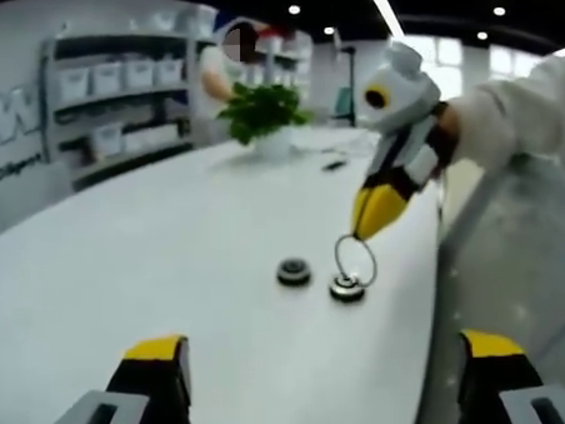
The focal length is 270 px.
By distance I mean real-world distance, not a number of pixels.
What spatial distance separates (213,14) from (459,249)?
3376 mm

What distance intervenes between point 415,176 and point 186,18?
10.027ft

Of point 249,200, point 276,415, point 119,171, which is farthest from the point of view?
point 119,171

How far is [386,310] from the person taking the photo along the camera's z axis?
0.266 metres

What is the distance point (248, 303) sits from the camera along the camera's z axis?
0.299 metres

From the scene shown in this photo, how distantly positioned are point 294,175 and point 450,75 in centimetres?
492.4

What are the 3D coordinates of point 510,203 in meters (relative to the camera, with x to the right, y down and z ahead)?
(0.293, -0.012, 0.251)

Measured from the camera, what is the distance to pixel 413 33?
3.858 m

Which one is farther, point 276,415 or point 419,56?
point 419,56

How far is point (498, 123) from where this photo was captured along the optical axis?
0.207 meters

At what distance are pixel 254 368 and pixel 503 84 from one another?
40.7 centimetres

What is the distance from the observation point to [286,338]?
247mm

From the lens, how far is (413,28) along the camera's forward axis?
12.485ft

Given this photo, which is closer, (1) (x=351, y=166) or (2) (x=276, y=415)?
(2) (x=276, y=415)

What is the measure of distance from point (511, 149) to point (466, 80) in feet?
17.040

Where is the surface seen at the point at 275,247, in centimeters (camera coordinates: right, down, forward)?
(-1.1, 5.5, 41.6)

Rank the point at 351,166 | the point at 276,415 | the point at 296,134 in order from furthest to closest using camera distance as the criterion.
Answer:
the point at 296,134 > the point at 351,166 > the point at 276,415

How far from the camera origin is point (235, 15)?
124.79 inches

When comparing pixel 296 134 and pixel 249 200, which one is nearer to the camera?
pixel 249 200

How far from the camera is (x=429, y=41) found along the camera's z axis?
3757mm

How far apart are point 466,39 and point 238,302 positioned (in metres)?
5.703

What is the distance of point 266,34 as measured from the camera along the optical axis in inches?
140.95

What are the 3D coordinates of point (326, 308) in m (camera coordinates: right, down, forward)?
(0.048, 0.108, 0.282)
